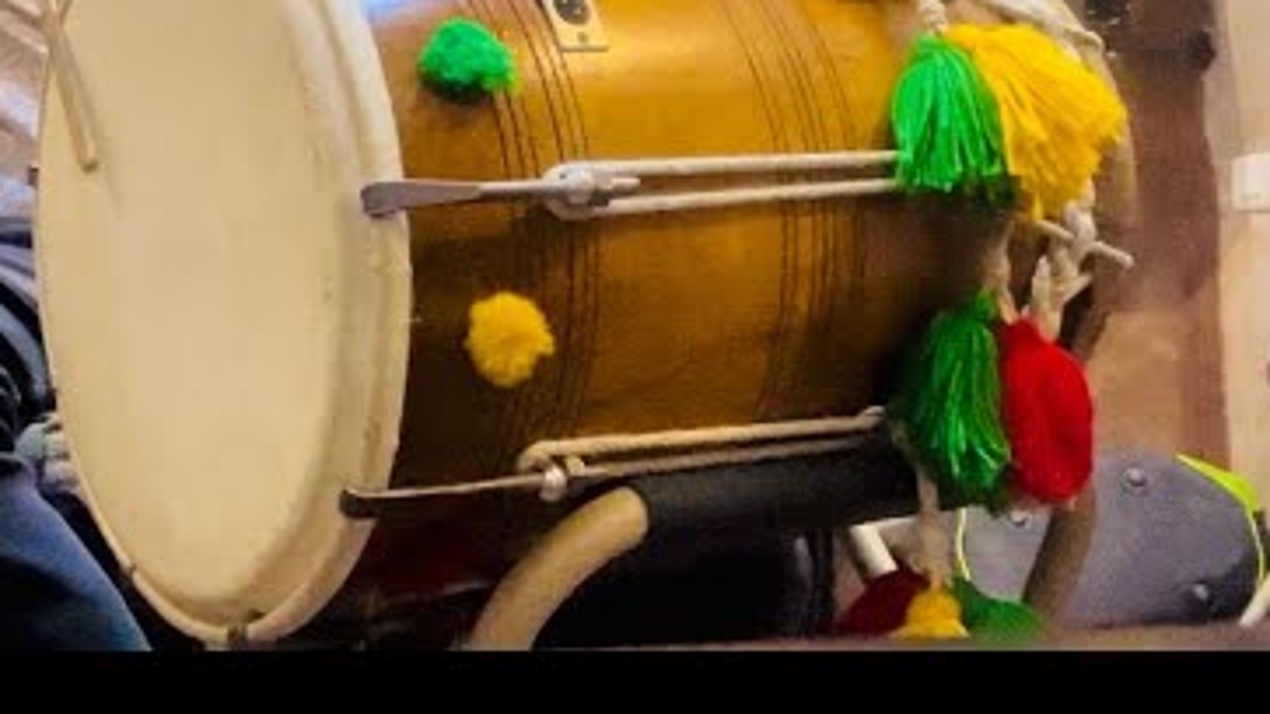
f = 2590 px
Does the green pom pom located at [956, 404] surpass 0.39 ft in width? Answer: No
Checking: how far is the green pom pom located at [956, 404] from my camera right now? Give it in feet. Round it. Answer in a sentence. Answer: The distance from the camera to the green pom pom located at [956, 404] is 4 ft.
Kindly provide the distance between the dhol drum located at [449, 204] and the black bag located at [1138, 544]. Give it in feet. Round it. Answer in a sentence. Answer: The distance separating the dhol drum located at [449, 204] and the black bag located at [1138, 544] is roughly 4 ft.
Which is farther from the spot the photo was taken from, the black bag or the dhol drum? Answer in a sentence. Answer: Between the black bag and the dhol drum, the more distant from the lens is the black bag.
